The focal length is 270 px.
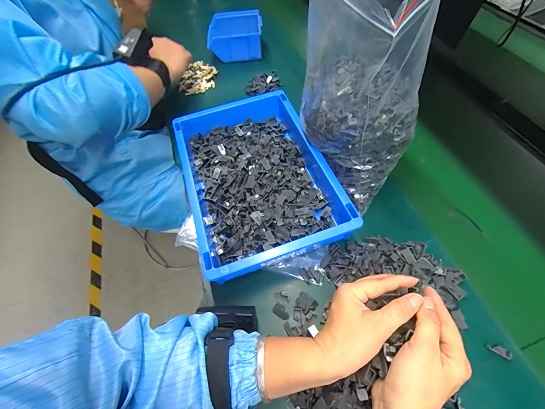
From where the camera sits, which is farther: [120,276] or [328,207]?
[120,276]

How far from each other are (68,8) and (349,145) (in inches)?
22.76

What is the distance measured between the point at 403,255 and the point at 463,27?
58.2 centimetres

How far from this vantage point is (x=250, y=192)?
1.384 feet

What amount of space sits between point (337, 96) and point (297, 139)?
0.441 ft

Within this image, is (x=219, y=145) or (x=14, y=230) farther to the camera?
(x=14, y=230)

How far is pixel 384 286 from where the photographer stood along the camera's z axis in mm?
279

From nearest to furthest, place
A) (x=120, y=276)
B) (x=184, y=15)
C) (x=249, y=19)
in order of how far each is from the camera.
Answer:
(x=249, y=19), (x=184, y=15), (x=120, y=276)

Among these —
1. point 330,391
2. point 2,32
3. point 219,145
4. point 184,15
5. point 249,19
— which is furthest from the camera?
point 184,15

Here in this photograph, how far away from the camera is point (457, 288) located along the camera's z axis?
33.8 cm

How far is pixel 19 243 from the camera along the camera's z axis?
1377 mm

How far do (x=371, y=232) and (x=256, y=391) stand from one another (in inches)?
10.30

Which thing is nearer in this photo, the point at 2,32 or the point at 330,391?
the point at 330,391

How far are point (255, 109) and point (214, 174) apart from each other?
0.154m

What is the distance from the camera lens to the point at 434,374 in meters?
0.221

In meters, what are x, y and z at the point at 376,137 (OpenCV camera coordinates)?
(0.132, -0.085, 0.338)

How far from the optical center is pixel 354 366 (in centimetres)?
24.6

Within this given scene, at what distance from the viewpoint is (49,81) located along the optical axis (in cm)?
34.0

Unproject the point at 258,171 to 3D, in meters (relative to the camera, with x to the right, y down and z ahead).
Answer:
(-0.022, -0.055, 0.444)

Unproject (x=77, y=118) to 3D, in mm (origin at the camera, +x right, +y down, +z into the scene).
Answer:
(-252, -111, 344)

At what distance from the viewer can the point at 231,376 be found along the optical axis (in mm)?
240

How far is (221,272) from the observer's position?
0.319m

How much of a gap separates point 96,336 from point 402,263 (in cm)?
34.7
